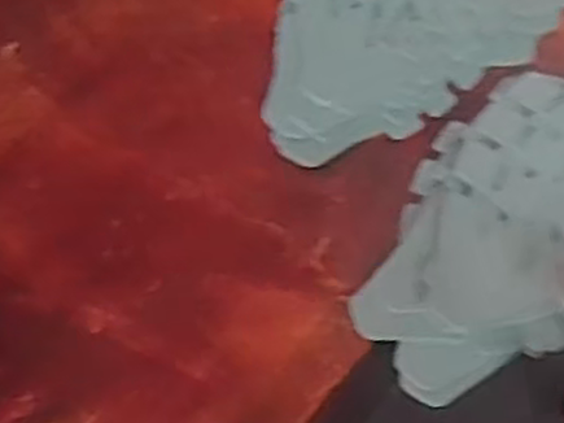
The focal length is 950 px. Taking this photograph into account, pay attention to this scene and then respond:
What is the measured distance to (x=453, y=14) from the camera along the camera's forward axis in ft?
1.770

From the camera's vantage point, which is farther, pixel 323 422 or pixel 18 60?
pixel 18 60

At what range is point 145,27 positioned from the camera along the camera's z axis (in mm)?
562

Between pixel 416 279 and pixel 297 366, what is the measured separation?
7.4 centimetres

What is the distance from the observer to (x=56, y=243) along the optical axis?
20.01 inches

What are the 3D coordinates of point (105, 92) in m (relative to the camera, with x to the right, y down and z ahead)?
(-0.098, -0.067, 0.546)

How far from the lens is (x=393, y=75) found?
20.70 inches

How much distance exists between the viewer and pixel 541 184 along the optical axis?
48.4 cm

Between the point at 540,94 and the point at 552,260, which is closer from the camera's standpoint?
the point at 552,260

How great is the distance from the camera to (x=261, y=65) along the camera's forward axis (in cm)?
54.6

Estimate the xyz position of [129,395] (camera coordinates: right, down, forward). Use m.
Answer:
(-0.074, 0.090, 0.473)

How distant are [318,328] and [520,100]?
0.555 ft

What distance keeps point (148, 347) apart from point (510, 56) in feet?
0.860

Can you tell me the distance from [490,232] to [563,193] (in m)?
0.046

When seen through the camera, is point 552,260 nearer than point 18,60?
Yes

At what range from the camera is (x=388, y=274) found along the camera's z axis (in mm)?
478

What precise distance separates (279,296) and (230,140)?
0.309 ft

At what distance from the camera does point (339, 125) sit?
517 millimetres

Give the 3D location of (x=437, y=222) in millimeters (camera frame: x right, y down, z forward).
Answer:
(81, 6, 486)

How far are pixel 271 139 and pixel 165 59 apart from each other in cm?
8.2

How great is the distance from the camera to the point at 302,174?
0.518 meters
